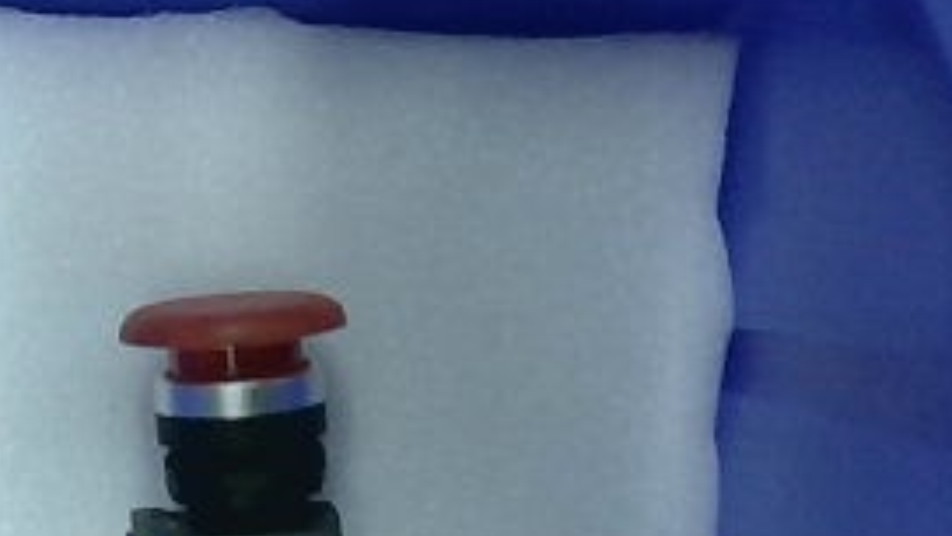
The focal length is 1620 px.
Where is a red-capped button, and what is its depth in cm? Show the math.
Pixel: (225, 334)
Edge pixels: (131, 343), (337, 328)
Size in the image = sqrt((337 - 131)**2 + (343 - 328)**2) = 207 px
Physical size ~ 3.4 cm
Distance from the camera = focal length * physical size / size in the image = 1620 * 3.4 / 207 = 26.6 cm
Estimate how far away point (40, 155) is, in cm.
28.9
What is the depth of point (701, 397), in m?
0.295
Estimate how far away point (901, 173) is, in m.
0.225
